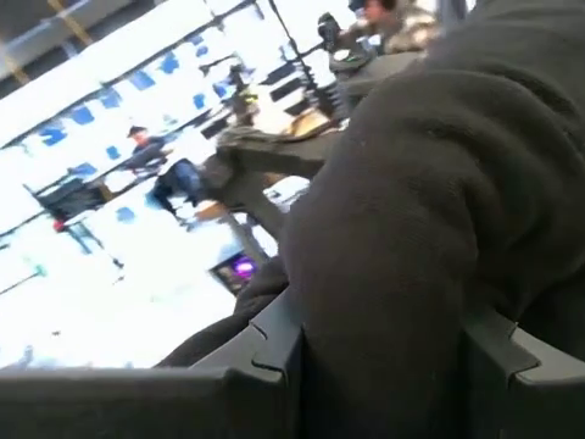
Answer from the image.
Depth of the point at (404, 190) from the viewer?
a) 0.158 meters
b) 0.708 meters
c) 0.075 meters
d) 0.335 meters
c)
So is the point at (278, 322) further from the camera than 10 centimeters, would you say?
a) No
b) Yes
a)
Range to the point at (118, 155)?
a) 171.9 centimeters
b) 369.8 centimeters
b)
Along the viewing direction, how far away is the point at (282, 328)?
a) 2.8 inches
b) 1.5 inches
a)
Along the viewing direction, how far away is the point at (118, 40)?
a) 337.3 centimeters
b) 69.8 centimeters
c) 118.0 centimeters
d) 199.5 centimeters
a)
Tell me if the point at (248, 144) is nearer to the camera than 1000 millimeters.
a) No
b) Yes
b)
